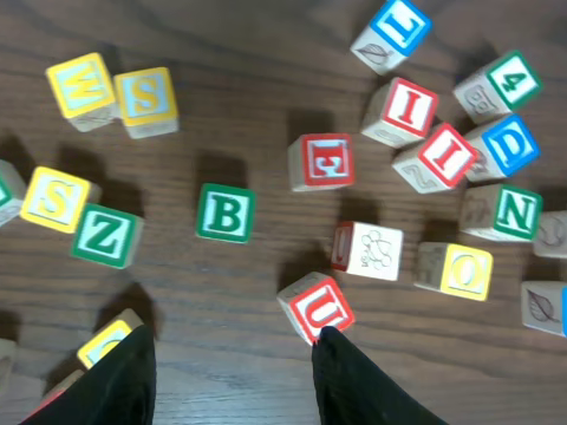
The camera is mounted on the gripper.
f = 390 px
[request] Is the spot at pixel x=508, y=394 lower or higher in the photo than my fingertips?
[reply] lower
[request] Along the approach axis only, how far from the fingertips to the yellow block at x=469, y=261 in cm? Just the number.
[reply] 12.1
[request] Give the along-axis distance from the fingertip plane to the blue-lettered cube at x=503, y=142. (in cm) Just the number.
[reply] 15.9
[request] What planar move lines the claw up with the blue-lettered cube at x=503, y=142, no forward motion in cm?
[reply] right 16.8 and up 0.8
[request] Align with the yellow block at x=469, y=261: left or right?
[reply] right
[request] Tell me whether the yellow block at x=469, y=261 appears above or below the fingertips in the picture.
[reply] above
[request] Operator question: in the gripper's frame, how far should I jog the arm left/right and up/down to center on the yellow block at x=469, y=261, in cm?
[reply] right 14.2 and down 5.4
